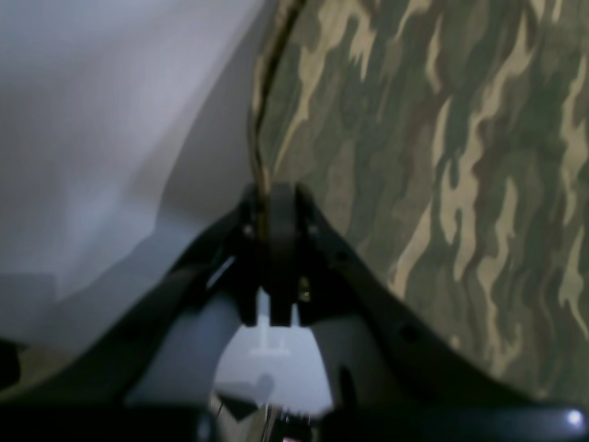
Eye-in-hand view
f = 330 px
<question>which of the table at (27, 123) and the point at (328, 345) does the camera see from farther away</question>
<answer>the table at (27, 123)</answer>
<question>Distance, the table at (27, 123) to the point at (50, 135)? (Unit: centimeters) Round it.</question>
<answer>1cm</answer>
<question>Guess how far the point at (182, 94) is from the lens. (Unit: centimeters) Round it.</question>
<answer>16cm</answer>
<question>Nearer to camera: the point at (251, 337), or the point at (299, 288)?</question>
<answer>the point at (299, 288)</answer>
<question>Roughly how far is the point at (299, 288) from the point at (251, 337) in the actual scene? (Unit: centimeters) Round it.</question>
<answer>8cm</answer>
